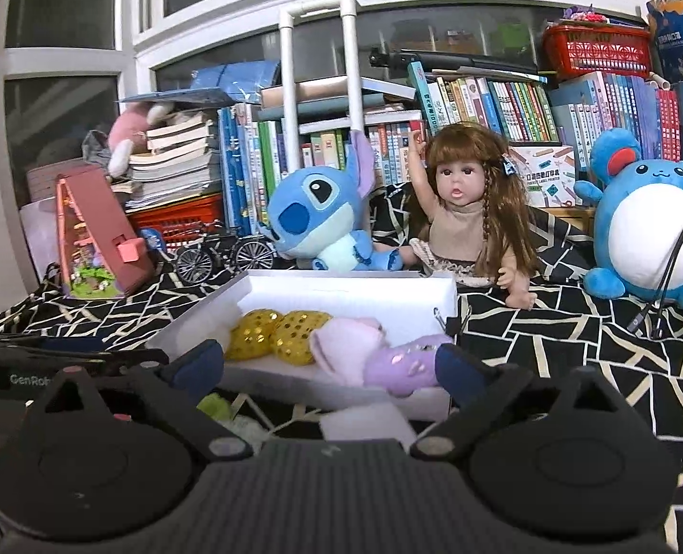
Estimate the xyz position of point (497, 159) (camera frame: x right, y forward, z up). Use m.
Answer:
(0.195, 0.397, 0.144)

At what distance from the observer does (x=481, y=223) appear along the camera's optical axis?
43.5 centimetres

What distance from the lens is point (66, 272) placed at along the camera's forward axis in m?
0.545

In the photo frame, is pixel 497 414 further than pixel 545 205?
No

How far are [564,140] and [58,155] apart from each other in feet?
3.407

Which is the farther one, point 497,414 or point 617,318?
point 617,318

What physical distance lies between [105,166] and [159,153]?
0.124 m

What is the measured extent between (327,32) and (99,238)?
0.661 metres

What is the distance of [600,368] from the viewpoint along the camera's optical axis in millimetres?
260

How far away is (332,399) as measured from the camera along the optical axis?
271 millimetres

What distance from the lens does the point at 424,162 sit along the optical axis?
452 millimetres

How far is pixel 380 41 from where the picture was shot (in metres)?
0.699

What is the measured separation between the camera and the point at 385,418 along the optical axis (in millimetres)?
195

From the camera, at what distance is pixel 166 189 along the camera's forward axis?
58.5 centimetres

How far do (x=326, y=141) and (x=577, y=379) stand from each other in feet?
1.825

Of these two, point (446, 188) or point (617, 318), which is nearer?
point (617, 318)

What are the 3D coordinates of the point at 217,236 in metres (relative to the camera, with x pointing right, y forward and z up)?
(-0.214, 0.588, 0.069)

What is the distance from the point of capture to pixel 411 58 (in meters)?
0.508

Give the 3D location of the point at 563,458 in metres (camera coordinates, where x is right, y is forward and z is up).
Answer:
(0.039, 0.048, -0.033)

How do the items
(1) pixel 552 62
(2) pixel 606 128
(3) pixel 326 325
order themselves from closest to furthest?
1. (3) pixel 326 325
2. (2) pixel 606 128
3. (1) pixel 552 62

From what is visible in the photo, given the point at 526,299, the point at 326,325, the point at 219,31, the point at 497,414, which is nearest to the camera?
the point at 497,414

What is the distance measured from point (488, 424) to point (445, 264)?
0.434 meters

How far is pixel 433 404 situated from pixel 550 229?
0.374 meters
